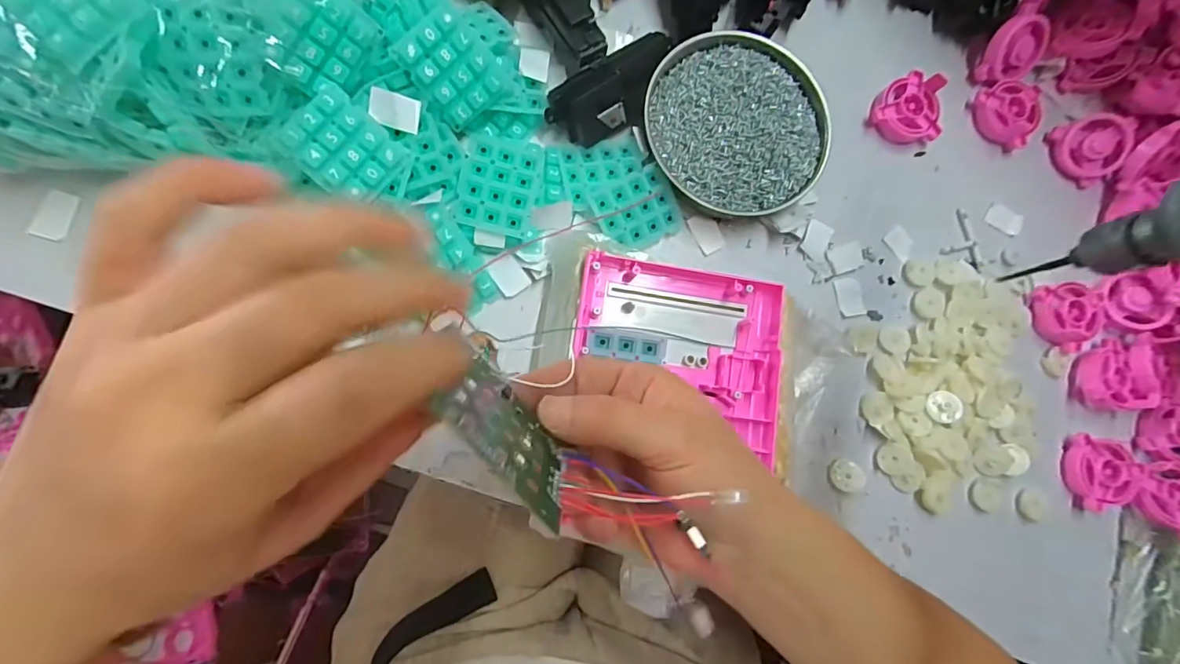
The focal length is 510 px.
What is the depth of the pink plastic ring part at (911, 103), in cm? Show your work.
Endpoints: (868, 111), (941, 110)
True span ≈ 5.7 cm
Apparent span = √((941 − 868)² + (111 − 110)²) = 73 px
Depth = focal length × true span ÷ apparent span = 510 × 5.7 ÷ 73 = 39.8 cm
